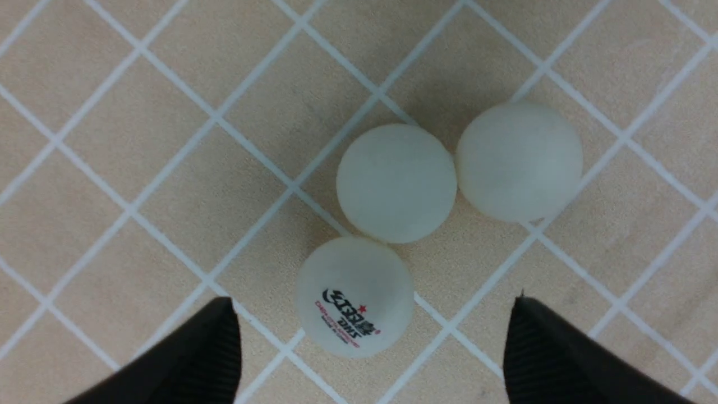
### What width must the gripper clear to close on the ball at [519, 153]?
1.5 inches

### Can you tell how far the ball at [519, 153] is from the camera?
6.0 inches

